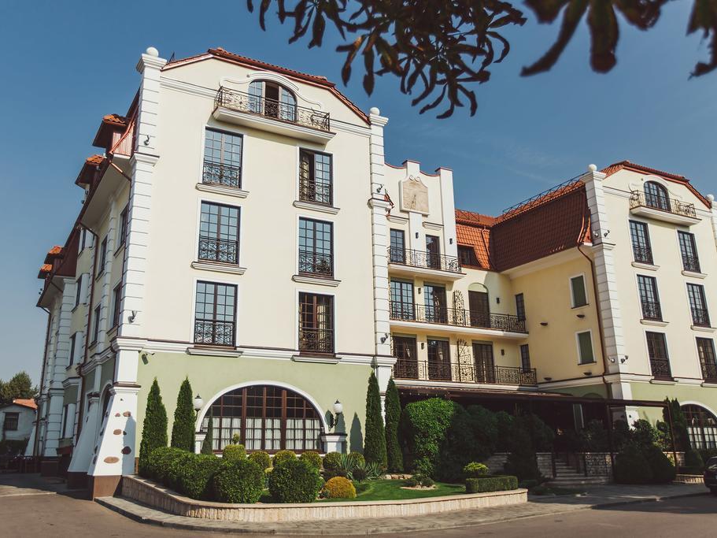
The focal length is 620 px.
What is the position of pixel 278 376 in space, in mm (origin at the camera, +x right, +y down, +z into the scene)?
(-2744, 3661, 21406)

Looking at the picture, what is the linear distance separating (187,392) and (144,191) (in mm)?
6859

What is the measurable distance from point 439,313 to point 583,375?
735cm

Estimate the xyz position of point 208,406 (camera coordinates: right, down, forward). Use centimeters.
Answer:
(-483, 443, 2013)

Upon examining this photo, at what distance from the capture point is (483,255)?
3446 centimetres

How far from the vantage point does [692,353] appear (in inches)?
1204

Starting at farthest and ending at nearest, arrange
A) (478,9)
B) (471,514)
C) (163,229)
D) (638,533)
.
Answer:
1. (163,229)
2. (471,514)
3. (638,533)
4. (478,9)

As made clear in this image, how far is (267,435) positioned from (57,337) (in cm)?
1752

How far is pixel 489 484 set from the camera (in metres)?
17.9

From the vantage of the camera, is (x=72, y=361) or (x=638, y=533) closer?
(x=638, y=533)

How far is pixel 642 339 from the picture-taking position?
95.5 feet

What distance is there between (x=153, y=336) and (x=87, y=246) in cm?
1253

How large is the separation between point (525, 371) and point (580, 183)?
393 inches

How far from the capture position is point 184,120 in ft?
73.3

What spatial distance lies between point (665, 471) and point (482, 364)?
31.5ft

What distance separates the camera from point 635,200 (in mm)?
31305

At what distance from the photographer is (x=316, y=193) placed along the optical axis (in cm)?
2436

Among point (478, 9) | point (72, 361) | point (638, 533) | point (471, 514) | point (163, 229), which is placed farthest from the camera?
point (72, 361)

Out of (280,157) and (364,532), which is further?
(280,157)

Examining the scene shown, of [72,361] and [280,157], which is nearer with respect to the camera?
[280,157]

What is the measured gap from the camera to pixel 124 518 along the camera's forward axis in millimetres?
14787

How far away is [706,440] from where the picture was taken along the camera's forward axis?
2937 centimetres

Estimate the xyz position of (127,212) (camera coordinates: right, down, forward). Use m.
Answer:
(-8.33, -2.04, 22.61)
